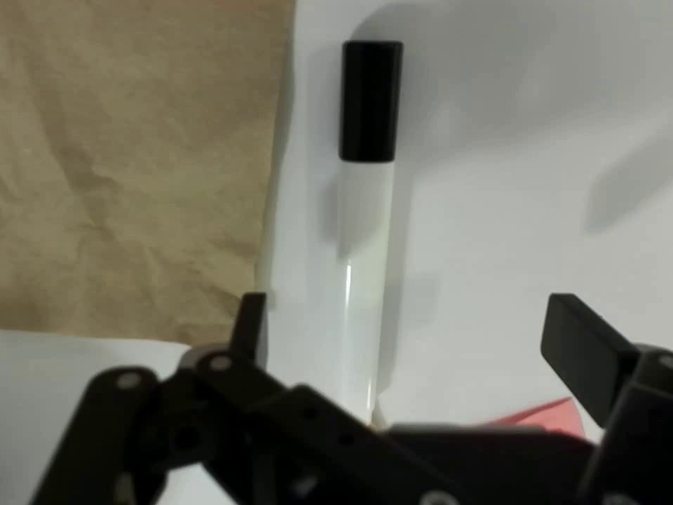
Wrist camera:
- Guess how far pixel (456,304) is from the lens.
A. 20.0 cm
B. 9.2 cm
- A
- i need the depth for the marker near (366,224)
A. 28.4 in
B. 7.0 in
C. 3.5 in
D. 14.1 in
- B
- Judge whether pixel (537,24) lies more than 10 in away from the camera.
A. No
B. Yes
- A
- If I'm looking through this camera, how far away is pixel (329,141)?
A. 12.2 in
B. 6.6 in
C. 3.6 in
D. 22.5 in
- B
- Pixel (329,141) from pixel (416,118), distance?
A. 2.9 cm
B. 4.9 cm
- A
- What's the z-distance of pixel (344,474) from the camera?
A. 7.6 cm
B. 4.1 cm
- A
